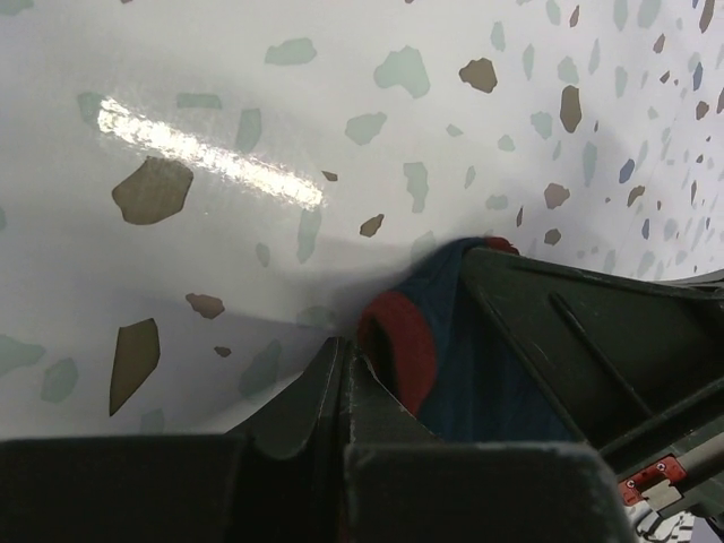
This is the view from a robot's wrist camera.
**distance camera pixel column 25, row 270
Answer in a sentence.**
I'd estimate 9.5 centimetres.

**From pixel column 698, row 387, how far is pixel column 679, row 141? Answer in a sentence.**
That's roughly 19.6 centimetres.

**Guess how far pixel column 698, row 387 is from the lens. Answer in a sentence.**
Its depth is about 13.6 centimetres.

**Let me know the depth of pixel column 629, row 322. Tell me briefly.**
Depth: 15.0 centimetres.

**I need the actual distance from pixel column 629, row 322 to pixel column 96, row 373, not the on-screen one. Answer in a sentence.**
I get 16.3 centimetres.

